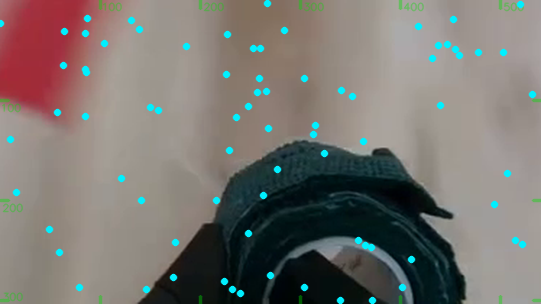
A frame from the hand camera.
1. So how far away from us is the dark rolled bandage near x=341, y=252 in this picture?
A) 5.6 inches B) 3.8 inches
B
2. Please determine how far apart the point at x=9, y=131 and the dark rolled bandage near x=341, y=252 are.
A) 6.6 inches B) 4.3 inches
A
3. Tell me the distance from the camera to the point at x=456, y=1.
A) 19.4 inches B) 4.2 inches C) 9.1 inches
C
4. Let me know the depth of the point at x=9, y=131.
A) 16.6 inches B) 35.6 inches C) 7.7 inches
C
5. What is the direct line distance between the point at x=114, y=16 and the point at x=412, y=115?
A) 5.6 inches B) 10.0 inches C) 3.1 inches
A
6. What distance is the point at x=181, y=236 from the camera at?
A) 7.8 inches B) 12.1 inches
A
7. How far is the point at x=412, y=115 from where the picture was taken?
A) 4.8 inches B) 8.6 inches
B
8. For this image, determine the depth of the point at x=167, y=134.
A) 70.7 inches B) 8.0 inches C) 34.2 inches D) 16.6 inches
B
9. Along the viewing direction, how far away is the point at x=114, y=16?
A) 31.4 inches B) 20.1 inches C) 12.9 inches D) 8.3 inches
D
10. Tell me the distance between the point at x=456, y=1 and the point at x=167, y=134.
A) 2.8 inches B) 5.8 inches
B
